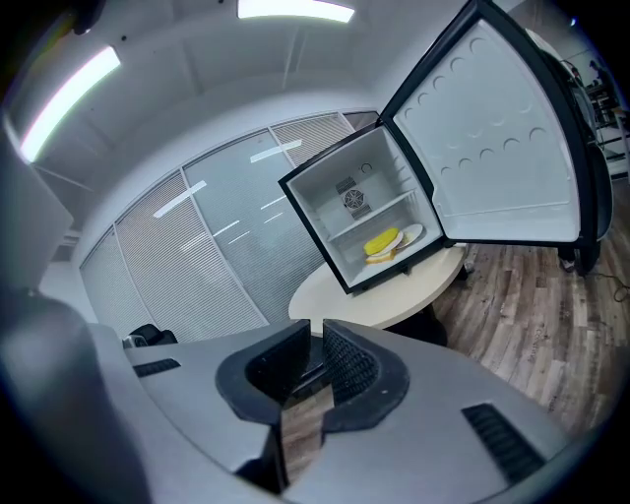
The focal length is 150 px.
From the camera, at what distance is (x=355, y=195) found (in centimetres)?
61.1

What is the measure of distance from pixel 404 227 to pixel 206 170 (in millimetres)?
1846

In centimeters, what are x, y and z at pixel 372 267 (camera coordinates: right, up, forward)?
(19.9, -6.8, 50.6)

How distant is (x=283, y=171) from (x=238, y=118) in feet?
3.25

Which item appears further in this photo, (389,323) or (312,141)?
(312,141)

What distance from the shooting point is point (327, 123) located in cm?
169.6

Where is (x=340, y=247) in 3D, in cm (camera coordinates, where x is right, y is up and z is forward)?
(10.8, 0.3, 67.4)

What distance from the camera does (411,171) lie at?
0.38 metres

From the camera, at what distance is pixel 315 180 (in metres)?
0.53

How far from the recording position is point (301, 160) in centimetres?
157.0

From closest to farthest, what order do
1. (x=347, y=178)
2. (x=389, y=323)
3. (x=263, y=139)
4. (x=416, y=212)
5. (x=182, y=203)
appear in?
(x=389, y=323) < (x=416, y=212) < (x=347, y=178) < (x=182, y=203) < (x=263, y=139)

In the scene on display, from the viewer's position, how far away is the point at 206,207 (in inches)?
49.29

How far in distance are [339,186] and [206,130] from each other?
1914 millimetres

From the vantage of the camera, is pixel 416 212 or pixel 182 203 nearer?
pixel 416 212

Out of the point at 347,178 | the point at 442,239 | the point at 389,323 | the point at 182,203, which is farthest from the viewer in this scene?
the point at 182,203

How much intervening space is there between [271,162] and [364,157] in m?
1.27

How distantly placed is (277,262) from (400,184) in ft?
4.02

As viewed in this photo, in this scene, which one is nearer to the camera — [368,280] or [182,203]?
[368,280]

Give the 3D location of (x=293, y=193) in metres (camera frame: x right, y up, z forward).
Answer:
(-0.073, 0.176, 0.458)

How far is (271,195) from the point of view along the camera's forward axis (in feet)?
4.74

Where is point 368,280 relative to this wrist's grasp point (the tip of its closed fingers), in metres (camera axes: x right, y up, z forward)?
(0.182, -0.054, 0.370)

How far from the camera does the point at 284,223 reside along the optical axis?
57.77 inches

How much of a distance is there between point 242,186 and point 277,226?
56.0 centimetres

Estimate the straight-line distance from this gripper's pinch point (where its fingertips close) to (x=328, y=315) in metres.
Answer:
0.43

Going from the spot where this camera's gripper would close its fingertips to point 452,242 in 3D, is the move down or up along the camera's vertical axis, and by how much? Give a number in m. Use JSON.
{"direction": "up", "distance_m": 0.071}

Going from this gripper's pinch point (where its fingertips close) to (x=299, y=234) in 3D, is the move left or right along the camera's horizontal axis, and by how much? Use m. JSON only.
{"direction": "left", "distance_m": 0.164}

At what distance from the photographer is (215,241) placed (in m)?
1.26
